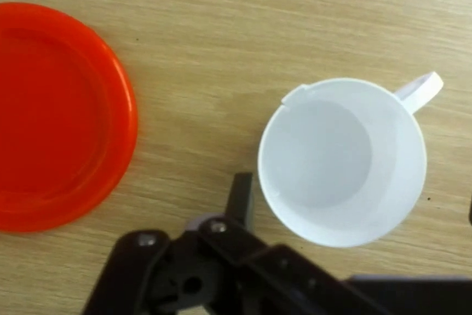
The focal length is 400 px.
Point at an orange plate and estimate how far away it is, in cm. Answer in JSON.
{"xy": [39, 113], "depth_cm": 24.5}
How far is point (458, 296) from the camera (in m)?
0.090
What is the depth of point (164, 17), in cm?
25.4
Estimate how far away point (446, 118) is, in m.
0.266
